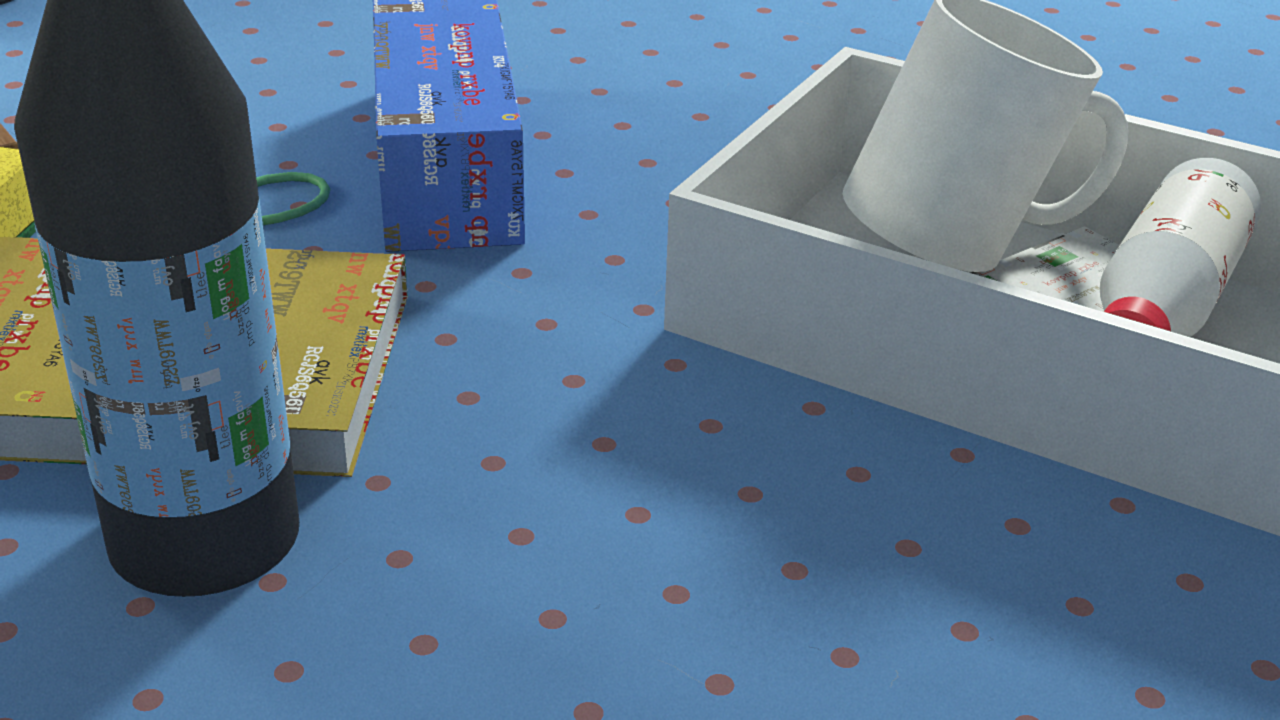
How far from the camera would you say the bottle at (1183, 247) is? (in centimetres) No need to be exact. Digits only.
70
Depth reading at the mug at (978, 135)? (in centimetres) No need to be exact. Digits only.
72
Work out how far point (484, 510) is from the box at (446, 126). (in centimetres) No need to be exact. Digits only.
23
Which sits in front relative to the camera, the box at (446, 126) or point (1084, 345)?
point (1084, 345)
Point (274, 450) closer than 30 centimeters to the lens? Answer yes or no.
No.
